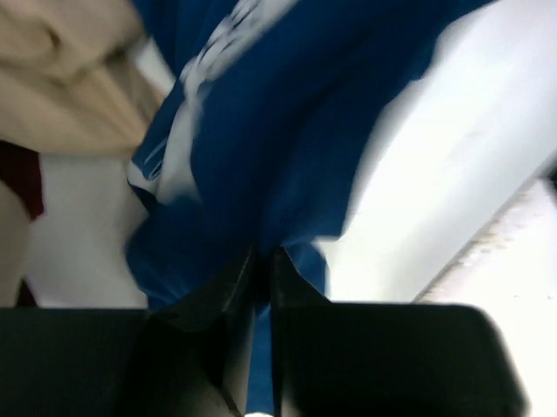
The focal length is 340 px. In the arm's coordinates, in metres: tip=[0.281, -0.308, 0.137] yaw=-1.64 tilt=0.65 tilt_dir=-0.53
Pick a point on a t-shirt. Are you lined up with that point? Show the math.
T-shirt: pixel (262, 130)
Going straight down, the gripper lands at: (262, 252)
Offset right in the picture ≈ 0.006 m
Offset up in the picture ≈ 0.051 m
Picture right, in the arm's axes = (cos(yaw), sin(yaw)) = (cos(-1.64), sin(-1.64)) = (-0.069, -0.998)
Picture up, in the arm's axes = (-sin(yaw), cos(yaw)) = (0.998, -0.069)
Move = offset right × picture right + offset up × picture up = 0.006 × (-0.069, -0.998) + 0.051 × (0.998, -0.069) = (0.050, -0.010) m
Goal = tip + move = (0.281, -0.308) + (0.050, -0.010) = (0.331, -0.318) m
Distance to move = √(0.050² + (-0.010)²) = 0.051 m
Lined up (within 0.02 m)? 0.051 ≥ 0.02, so no
